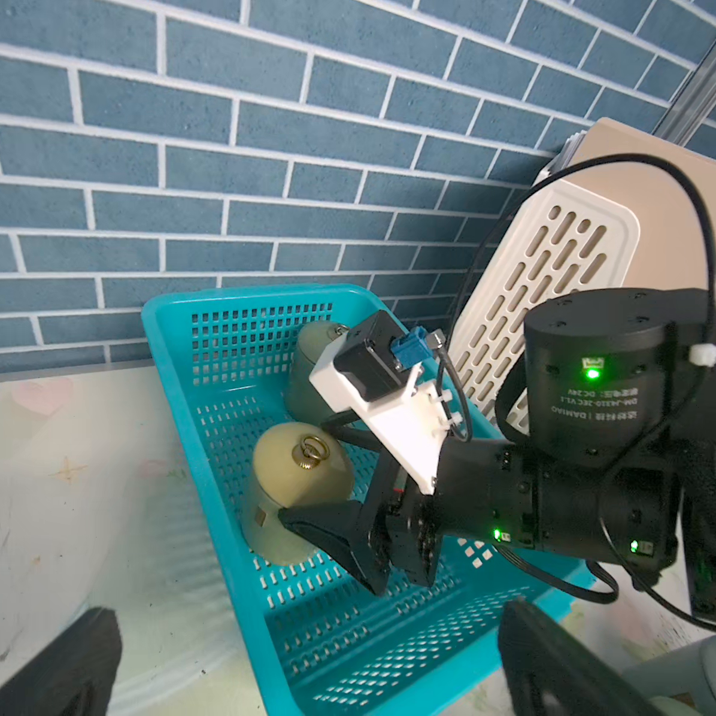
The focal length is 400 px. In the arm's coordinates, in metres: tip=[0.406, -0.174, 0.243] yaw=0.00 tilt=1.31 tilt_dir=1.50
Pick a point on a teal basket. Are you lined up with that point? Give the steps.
Teal basket: at (347, 652)
Spot straight below the gripper: below the image
Gap right in the image ≈ 0.089 m
Gap up in the image ≈ 0.061 m
Image right, in the arm's axes = (cos(yaw), sin(yaw)) = (cos(0.00), sin(0.00)) = (1.000, 0.000)
Image up, in the arm's axes = (-sin(yaw), cos(yaw)) = (0.000, 1.000)
Move = gap right × image right + gap up × image up = 0.089 × (1.000, 0.000) + 0.061 × (0.000, 1.000) = (0.089, 0.061) m
New position = tip + move = (0.406, -0.174) + (0.089, 0.061) = (0.495, -0.113) m
Distance to move = √(0.089² + 0.061²) = 0.108 m
Lined up (within 0.02 m)? 0.108 ≥ 0.02, so no
